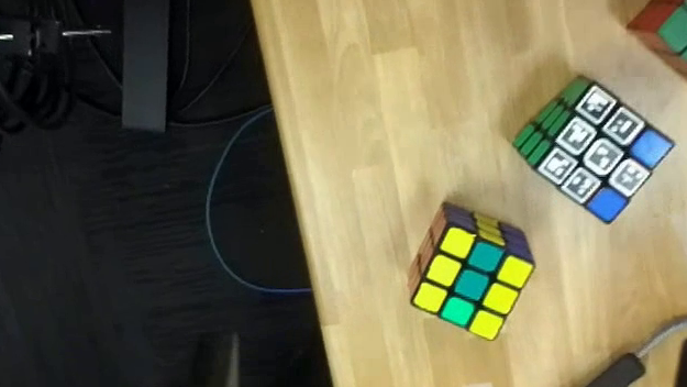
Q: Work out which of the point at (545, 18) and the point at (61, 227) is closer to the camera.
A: The point at (545, 18).
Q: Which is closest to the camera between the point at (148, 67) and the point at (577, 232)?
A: The point at (577, 232).
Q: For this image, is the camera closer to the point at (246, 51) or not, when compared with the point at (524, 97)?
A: Nope.
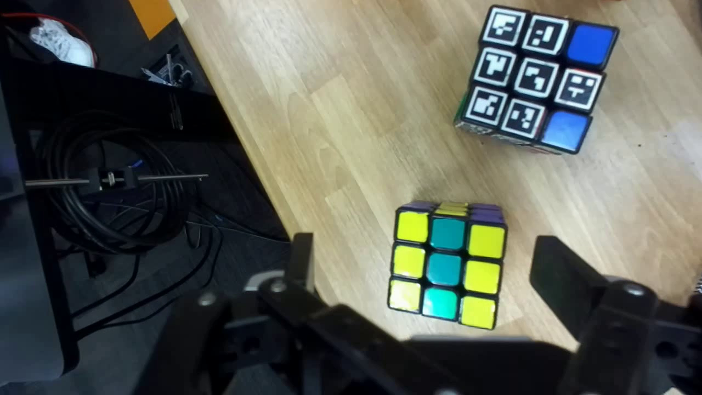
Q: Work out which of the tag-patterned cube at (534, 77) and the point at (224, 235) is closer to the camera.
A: The tag-patterned cube at (534, 77).
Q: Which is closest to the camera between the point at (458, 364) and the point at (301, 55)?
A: The point at (458, 364).
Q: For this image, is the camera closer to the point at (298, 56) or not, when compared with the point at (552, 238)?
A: Nope.
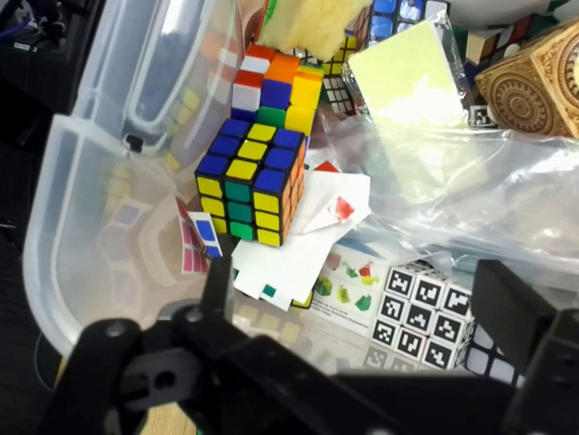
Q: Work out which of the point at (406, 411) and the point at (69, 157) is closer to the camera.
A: The point at (406, 411).
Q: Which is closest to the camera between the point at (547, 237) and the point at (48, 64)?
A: The point at (547, 237).
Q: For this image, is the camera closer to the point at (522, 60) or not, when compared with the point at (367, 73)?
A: Yep.
